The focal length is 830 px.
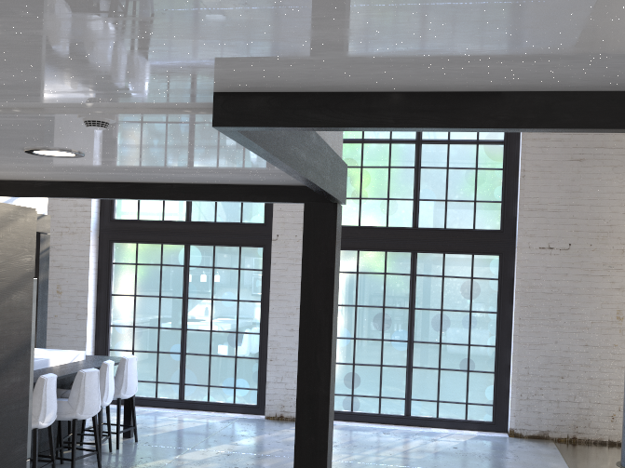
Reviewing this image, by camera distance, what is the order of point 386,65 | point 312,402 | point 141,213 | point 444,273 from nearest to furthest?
1. point 386,65
2. point 312,402
3. point 444,273
4. point 141,213

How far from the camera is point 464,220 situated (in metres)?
10.4

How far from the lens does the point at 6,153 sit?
3.23m

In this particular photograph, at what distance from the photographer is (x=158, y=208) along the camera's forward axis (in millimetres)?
11140

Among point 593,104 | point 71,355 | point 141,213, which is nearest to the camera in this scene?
point 593,104

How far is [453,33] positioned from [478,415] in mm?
9361

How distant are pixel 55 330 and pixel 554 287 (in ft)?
21.2

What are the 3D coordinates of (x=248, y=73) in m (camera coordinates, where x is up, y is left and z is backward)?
(0.35, 0.14, -1.80)

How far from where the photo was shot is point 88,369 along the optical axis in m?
7.25

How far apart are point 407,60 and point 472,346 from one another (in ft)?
29.6

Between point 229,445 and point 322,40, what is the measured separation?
7.69 m

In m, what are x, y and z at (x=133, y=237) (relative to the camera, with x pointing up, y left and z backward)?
(-0.05, 2.41, -11.12)

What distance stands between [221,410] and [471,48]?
972 cm

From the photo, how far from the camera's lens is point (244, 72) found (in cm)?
179

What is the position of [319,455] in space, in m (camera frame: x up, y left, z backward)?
(-1.03, -0.03, -3.78)

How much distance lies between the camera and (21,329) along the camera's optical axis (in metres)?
4.76

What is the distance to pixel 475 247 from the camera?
10324 mm

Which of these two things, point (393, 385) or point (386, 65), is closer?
point (386, 65)

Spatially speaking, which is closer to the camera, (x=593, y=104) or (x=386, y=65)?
(x=386, y=65)

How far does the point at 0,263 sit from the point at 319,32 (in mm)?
3547

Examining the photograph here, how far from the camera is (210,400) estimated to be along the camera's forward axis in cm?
1087

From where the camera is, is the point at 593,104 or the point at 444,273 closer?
the point at 593,104

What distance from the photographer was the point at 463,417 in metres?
10.3
